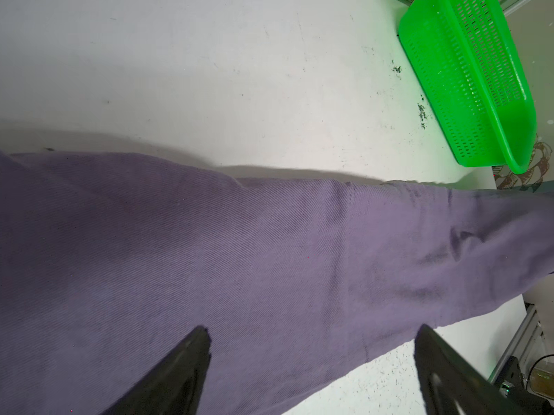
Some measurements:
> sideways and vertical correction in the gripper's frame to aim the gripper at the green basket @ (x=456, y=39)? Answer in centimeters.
right 22.3cm, then up 13.7cm
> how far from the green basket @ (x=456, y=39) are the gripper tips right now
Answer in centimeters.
44.5cm
